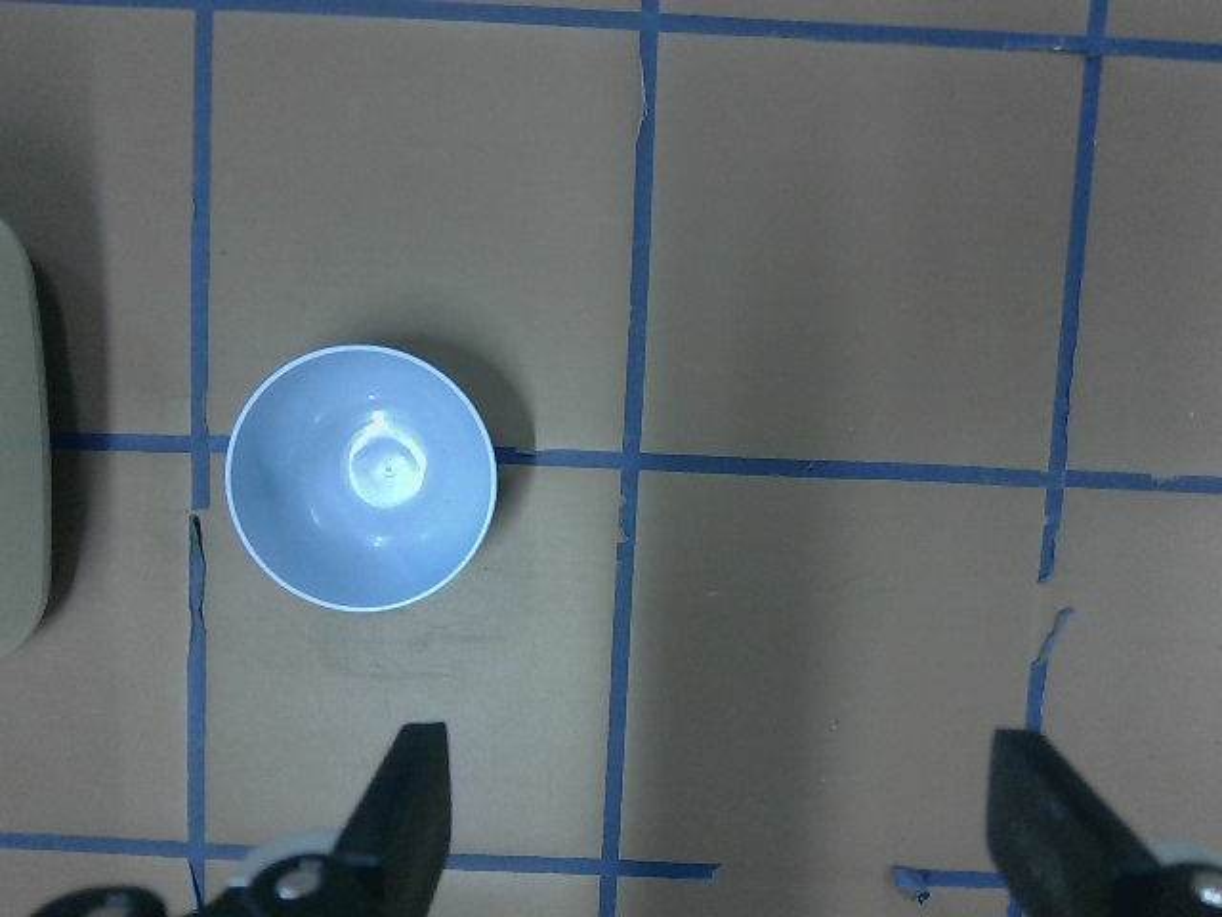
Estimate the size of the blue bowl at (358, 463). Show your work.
Real size ≈ 13.6 cm
Opposite edges: (226, 478), (495, 478)
Apparent size = 495 - 226 = 269 px
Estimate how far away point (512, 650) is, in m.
0.516
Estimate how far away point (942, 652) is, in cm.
51.4
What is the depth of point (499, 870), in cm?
52.6
